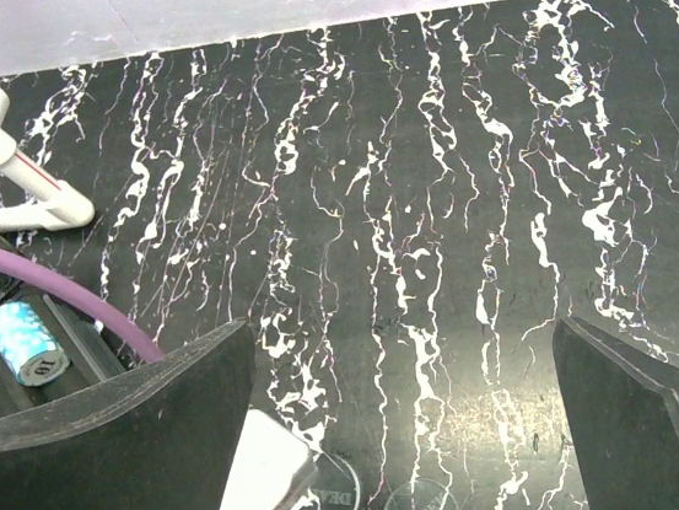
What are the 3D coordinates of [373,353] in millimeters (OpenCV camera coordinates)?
(31, 84, 457)

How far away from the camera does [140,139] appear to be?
64.2 cm

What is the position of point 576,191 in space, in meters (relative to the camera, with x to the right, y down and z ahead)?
(0.216, -0.059, 0.462)

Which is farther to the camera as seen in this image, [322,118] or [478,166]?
[322,118]

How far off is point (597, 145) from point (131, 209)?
48.1 centimetres

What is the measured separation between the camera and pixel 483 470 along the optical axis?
0.393 m

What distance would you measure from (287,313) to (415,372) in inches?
5.16

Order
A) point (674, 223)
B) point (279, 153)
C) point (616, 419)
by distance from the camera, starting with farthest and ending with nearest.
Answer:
1. point (279, 153)
2. point (674, 223)
3. point (616, 419)

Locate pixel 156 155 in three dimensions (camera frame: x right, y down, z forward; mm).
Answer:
(-200, -110, 624)

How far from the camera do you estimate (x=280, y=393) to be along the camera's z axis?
467 millimetres

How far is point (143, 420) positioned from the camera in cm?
9.1

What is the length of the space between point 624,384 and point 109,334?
1.727 ft

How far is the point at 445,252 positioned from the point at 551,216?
102 millimetres

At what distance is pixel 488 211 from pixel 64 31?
55.8cm

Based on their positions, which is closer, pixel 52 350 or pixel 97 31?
pixel 52 350

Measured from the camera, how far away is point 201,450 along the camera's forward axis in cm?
11.5

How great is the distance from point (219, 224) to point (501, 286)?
0.289 m

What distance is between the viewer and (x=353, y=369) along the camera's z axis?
0.456m

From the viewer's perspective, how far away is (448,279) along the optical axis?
0.464 metres

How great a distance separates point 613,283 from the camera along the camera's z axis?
419 mm

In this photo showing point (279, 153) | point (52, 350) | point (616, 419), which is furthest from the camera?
point (279, 153)

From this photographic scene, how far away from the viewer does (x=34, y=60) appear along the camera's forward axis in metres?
0.736

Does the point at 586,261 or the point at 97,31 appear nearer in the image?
the point at 586,261
